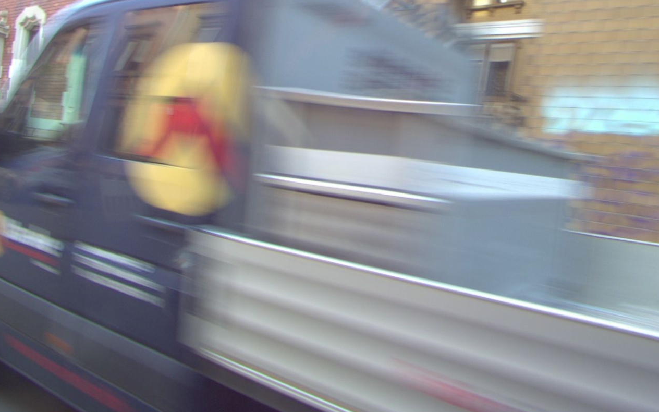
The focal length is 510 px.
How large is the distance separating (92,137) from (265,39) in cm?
107

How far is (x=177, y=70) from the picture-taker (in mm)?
2127

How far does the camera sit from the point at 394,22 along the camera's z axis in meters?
2.35

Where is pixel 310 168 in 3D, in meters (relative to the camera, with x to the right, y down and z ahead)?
(-0.05, -0.11, 1.56)

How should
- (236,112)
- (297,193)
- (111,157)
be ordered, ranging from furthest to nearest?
(111,157), (236,112), (297,193)

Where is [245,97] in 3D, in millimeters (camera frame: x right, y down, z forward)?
(-312, -392, 1980)

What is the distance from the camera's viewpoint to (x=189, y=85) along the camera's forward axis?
2090 mm

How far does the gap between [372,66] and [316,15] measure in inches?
16.8

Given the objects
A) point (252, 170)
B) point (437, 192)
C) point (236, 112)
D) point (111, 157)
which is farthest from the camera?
point (111, 157)

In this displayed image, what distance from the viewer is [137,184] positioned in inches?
85.4

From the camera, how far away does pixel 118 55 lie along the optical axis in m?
2.39

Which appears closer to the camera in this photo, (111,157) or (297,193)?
(297,193)

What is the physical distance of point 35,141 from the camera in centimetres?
302

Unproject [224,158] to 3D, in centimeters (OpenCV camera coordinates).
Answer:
(-39, -17, 200)

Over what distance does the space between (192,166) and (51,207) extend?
3.11 ft

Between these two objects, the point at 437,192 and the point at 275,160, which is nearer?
the point at 437,192

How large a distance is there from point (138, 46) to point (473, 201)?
63.8 inches

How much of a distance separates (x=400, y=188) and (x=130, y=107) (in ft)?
4.42

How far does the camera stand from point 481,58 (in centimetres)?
310

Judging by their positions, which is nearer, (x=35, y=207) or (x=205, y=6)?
(x=205, y=6)

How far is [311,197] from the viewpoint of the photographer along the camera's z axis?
1.70 meters

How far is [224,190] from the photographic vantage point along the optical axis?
2.00m

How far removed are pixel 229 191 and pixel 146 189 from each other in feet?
1.27
